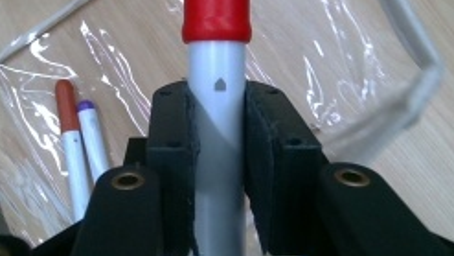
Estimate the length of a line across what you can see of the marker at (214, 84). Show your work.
Physical size ≈ 1.4 cm
Endpoints: (190, 84), (245, 84)
Size in the image = 245 - 190 = 55 px
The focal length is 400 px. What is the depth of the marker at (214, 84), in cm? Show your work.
Distance from the camera = focal length · physical size / size in the image = 400 · 1.4 / 55 = 10.2 cm
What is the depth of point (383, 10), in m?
0.354
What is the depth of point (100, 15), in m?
0.368
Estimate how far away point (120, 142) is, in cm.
33.6
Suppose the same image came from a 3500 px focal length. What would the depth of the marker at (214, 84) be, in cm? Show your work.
Distance from the camera = focal length · physical size / size in the image = 3500 · 1.4 / 55 = 89.1 cm
